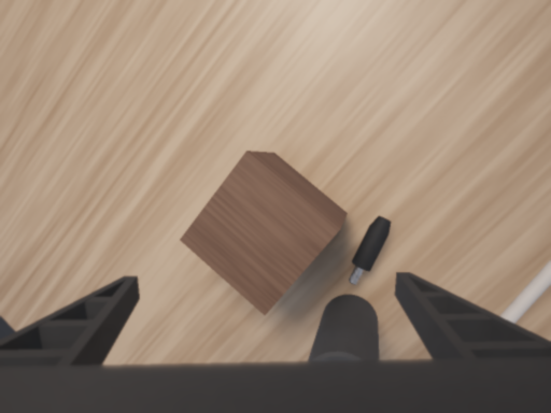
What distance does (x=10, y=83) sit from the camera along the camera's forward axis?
0.890 ft

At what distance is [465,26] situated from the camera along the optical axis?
20.6 centimetres

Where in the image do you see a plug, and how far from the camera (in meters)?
(369, 247), 0.218 meters

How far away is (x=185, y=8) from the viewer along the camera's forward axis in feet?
0.781

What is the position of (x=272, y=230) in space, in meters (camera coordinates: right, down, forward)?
(-0.001, 0.011, 0.184)

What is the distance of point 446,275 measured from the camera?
8.72 inches

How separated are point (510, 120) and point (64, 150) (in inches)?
10.42

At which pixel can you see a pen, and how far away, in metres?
[528, 295], 0.207 metres

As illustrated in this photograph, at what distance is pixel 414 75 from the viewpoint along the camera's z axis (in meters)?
0.214

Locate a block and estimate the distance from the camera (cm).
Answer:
(264, 228), 18.5 cm

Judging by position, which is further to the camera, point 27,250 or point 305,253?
point 27,250

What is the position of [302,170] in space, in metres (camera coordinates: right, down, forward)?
(0.016, -0.021, 0.233)

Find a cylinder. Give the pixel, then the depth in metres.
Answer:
[347, 331], 0.183 metres

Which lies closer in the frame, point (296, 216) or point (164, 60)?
point (296, 216)

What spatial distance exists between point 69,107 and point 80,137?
0.020 meters

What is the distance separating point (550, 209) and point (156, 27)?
0.784ft

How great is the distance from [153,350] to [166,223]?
8.6 centimetres

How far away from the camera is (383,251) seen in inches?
8.96

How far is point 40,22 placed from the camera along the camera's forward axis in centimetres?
26.1

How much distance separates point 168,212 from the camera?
0.838ft

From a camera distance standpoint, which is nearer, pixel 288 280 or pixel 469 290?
pixel 288 280
